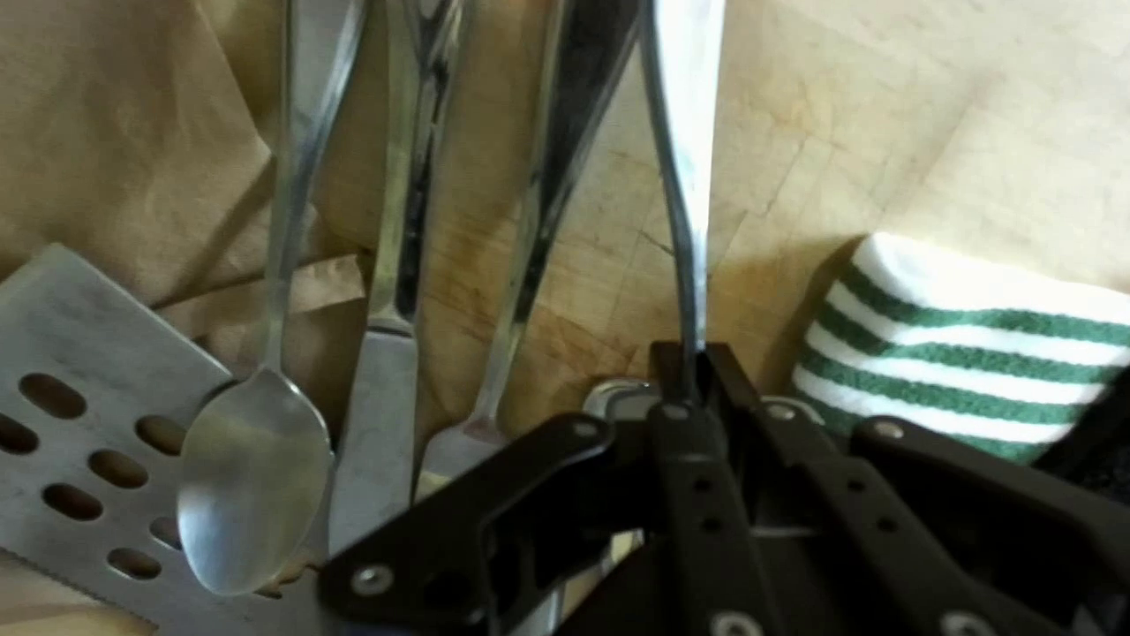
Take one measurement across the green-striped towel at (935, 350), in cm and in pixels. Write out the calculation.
Real size ≈ 8.2 cm
Edge pixels: (816, 320), (1098, 392)
Size in pixels = √((1098 - 816)² + (392 - 320)²) = 291 px
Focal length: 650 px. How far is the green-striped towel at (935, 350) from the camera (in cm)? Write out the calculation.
Depth = focal length · real size / size in pixels = 650 · 8.2 / 291 = 18.3 cm
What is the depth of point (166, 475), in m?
0.18
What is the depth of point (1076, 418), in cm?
18.3
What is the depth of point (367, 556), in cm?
8.8
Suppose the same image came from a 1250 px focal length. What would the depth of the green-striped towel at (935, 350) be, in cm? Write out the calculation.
Depth = focal length · real size / size in pixels = 1250 · 8.2 / 291 = 35.2 cm
